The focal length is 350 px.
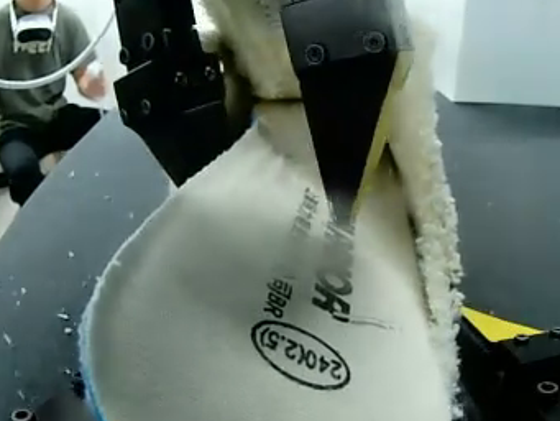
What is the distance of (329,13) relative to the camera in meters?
0.07

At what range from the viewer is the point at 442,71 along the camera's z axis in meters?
0.32

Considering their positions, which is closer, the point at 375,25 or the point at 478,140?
the point at 375,25

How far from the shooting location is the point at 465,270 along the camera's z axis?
14.0 cm

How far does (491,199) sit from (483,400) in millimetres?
146

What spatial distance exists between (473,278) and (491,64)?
26.3cm

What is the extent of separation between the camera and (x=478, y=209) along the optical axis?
6.82 inches

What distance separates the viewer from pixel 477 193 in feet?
0.61

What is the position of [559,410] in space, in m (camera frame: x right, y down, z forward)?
(0.053, 0.042, 0.044)

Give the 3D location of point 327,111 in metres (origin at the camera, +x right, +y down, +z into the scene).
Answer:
(0.011, -0.024, 0.080)

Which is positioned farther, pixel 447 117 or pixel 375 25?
pixel 447 117

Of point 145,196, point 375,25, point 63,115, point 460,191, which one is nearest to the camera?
point 375,25

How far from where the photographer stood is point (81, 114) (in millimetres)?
1150

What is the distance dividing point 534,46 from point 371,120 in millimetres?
341

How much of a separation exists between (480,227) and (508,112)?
8.20 inches

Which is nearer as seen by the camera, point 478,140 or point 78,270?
point 78,270

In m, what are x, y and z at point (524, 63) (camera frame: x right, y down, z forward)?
(0.254, -0.157, 0.276)

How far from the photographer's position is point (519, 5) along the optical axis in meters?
0.24

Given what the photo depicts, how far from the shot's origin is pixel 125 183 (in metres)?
0.23

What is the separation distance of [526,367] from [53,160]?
154.0 cm

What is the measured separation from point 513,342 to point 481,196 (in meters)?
0.14

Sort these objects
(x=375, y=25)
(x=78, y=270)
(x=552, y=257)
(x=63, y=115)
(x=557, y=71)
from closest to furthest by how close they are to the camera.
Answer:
(x=375, y=25)
(x=552, y=257)
(x=78, y=270)
(x=557, y=71)
(x=63, y=115)

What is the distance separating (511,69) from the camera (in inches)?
11.11
